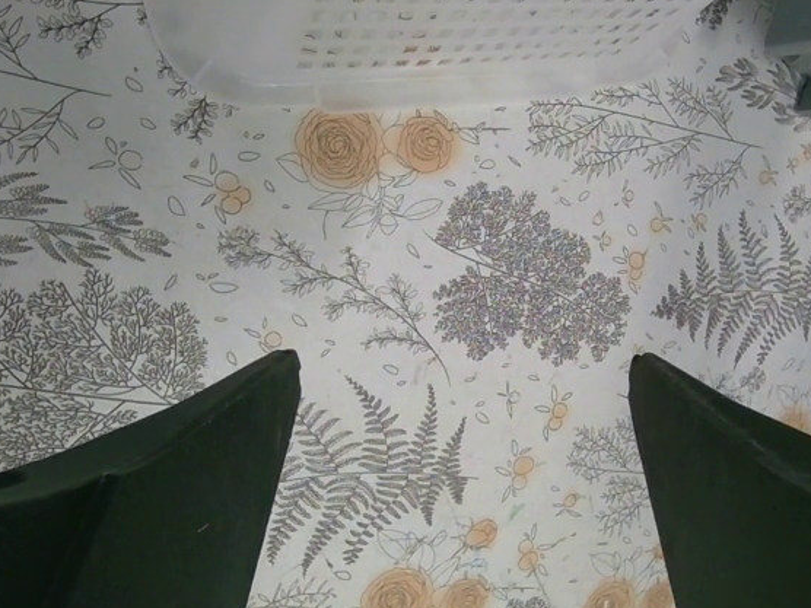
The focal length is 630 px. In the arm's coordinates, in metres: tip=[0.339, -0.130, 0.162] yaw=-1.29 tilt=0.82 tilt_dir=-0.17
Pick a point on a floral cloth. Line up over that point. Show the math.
Floral cloth: pixel (124, 232)
Where the gripper would land: (325, 277)
Error right in the image: about -0.080 m
Error up in the image: about 0.023 m
Image right, in the arm's axes = (cos(yaw), sin(yaw)) = (cos(-1.29), sin(-1.29)) = (0.277, -0.961)
Image up, in the arm's axes = (-sin(yaw), cos(yaw)) = (0.961, 0.277)
Move = error right * image right + error up * image up = -0.080 * (0.277, -0.961) + 0.023 * (0.961, 0.277) = (0.000, 0.083) m
New position = tip + move = (0.339, -0.130) + (0.000, 0.083) = (0.339, -0.047) m
Length of the move = sqrt(0.000^2 + 0.083^2) = 0.083 m
Lined up already (within 0.02 m)? 0.083 >= 0.02, so no
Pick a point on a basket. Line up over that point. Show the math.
Basket: pixel (336, 18)
Where the gripper would land: (325, 277)
Error right in the image: about -0.007 m
Error up in the image: about 0.098 m
Image right, in the arm's axes = (cos(yaw), sin(yaw)) = (cos(-1.29), sin(-1.29)) = (0.277, -0.961)
Image up, in the arm's axes = (-sin(yaw), cos(yaw)) = (0.961, 0.277)
Move = error right * image right + error up * image up = -0.007 * (0.277, -0.961) + 0.098 * (0.961, 0.277) = (0.092, 0.034) m
New position = tip + move = (0.339, -0.130) + (0.092, 0.034) = (0.431, -0.096) m
Length of the move = sqrt(0.092^2 + 0.034^2) = 0.098 m
Lined up already (within 0.02 m)? 0.098 >= 0.02, so no
